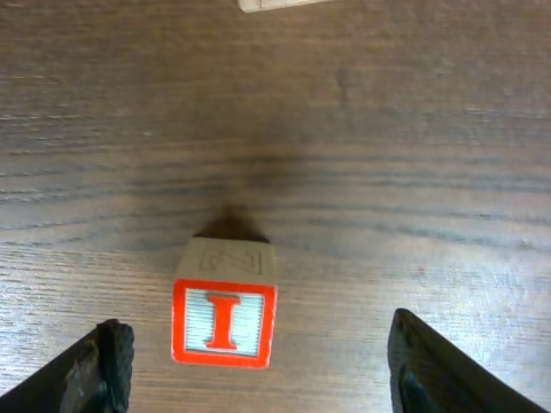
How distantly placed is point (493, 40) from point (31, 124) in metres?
0.151

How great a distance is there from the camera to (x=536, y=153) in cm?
13.1

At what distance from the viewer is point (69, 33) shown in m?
0.110

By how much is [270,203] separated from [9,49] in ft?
0.319

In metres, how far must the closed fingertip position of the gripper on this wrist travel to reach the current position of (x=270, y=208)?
0.050

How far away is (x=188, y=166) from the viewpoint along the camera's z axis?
0.412 feet

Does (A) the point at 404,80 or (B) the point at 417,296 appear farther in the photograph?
(B) the point at 417,296

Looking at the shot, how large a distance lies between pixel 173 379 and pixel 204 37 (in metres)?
0.132

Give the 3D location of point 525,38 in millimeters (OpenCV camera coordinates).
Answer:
(78, -52, 122)

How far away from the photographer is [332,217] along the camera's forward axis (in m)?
0.134

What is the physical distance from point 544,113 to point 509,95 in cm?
1.4

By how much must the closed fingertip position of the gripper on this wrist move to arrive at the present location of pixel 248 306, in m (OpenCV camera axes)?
(0.000, -0.005, 0.014)

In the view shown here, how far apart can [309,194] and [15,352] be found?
5.35 inches

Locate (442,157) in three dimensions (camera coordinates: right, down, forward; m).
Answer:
(0.056, -0.016, 0.130)

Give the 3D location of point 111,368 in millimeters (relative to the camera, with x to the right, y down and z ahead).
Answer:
(-37, 37, 81)

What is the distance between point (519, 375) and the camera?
159 mm

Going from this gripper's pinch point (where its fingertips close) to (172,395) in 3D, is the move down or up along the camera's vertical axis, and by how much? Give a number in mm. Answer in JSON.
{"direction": "down", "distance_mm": 47}

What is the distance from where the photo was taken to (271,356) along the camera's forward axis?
15.1cm

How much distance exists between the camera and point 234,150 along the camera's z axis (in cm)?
12.5

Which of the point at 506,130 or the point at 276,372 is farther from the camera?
the point at 276,372

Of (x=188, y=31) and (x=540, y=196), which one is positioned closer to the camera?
(x=188, y=31)

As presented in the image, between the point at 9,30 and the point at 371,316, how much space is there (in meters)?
0.159

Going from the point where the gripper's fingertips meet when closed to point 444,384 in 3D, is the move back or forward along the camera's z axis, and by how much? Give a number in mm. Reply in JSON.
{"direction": "back", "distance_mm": 27}

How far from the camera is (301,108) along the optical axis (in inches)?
4.81

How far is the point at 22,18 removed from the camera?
0.354 ft
